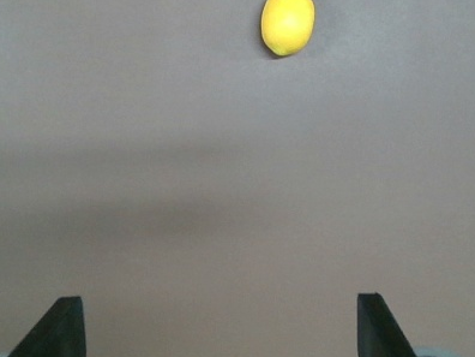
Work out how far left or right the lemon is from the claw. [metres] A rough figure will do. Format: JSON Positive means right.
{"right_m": 0.06}
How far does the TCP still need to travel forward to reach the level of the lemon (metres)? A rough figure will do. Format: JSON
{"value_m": 0.40}
